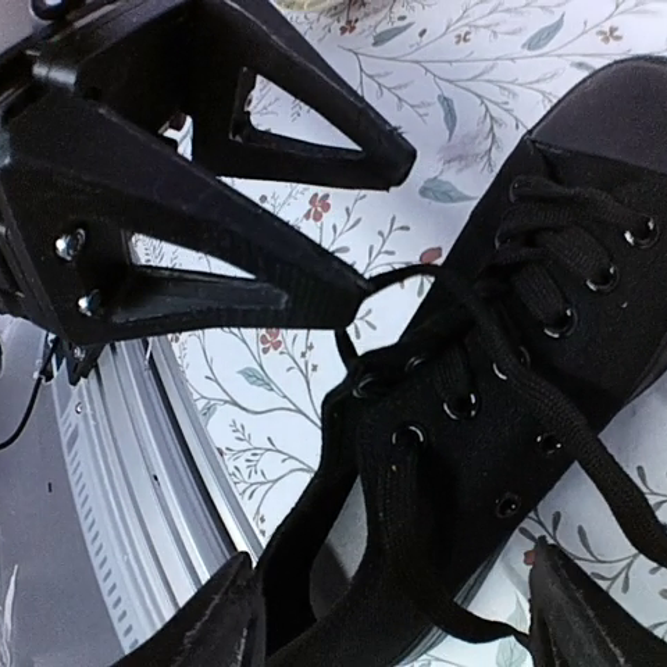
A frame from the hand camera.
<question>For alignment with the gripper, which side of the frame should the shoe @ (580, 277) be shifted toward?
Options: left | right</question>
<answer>left</answer>
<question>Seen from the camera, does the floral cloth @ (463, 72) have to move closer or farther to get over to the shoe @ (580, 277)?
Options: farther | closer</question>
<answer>closer</answer>
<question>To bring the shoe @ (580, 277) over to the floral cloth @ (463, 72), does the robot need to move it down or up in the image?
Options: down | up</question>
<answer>up</answer>
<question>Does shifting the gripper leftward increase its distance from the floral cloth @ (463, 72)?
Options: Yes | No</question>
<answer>Yes</answer>
